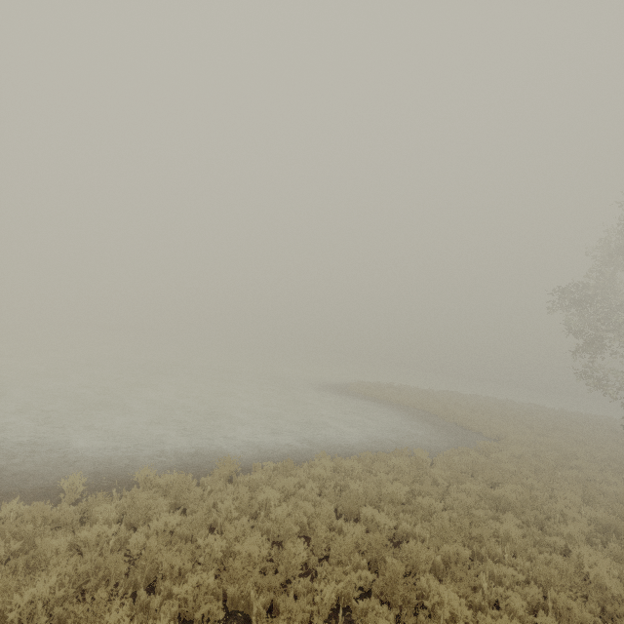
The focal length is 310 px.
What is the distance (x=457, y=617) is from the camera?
5.09 m

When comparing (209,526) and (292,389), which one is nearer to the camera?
(209,526)

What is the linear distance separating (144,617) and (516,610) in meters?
6.13

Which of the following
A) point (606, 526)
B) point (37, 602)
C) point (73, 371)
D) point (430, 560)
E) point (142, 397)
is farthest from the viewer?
point (73, 371)

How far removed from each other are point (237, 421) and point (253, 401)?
4.90 m

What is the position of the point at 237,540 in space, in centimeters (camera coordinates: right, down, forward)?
(-154, 472, 644)

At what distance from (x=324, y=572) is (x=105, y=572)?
361cm

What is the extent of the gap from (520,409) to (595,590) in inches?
1097

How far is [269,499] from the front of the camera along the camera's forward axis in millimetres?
7910

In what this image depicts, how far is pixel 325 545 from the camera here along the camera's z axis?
20.4 feet

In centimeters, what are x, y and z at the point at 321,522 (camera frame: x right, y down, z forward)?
(22, 488, 725)

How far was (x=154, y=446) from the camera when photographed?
36.1ft

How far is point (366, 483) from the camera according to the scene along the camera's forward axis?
9789mm

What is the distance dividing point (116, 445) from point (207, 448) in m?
2.97

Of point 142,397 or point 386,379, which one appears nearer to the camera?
point 142,397

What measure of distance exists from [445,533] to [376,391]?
22095mm

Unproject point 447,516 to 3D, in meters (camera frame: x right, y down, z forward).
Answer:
(3.50, 5.29, 8.08)

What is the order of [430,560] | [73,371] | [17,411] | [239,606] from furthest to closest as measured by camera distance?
[73,371] → [17,411] → [430,560] → [239,606]

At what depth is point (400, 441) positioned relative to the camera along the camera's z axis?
15.8 m

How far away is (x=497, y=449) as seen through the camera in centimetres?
1438

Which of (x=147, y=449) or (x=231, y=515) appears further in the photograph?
(x=147, y=449)
